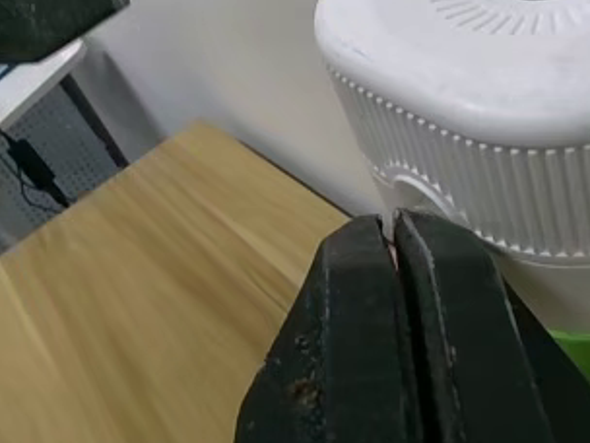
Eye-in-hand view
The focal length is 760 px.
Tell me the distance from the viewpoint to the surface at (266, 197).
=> 56.2 centimetres
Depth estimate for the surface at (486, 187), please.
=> 8.4 centimetres
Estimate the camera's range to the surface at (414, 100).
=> 8.5 centimetres
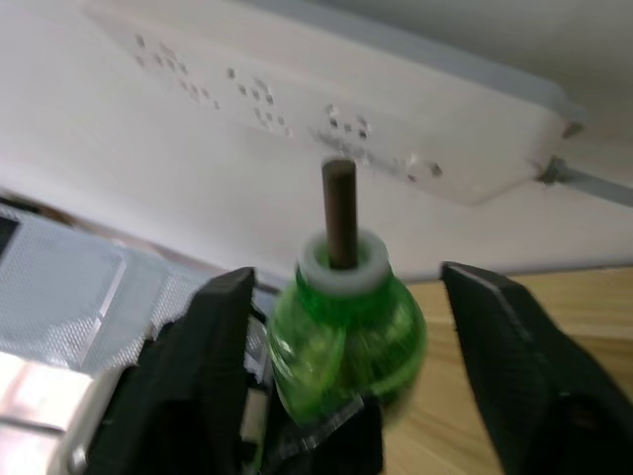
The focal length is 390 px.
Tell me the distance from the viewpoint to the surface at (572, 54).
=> 14.3 centimetres
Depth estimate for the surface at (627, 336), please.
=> 27.7 centimetres
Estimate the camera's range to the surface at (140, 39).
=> 14.9 centimetres
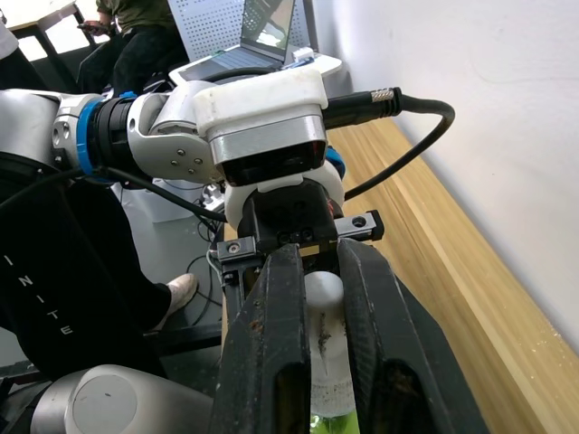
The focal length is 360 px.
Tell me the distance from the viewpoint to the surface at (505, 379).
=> 28.2 centimetres
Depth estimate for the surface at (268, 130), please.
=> 11.5 centimetres
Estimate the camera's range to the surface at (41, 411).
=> 33.3 centimetres
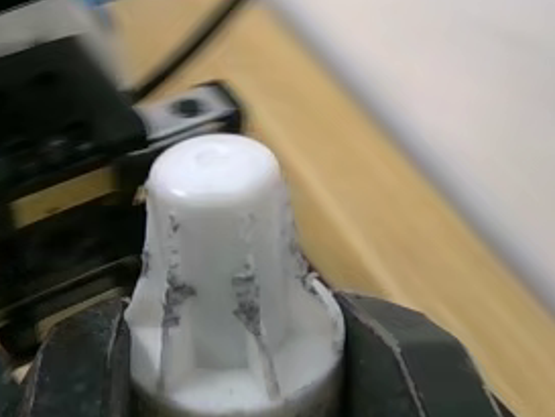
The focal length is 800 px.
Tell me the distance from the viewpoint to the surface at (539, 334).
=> 35.3 centimetres
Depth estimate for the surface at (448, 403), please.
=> 7.3 centimetres
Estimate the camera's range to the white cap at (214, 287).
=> 8.2 centimetres
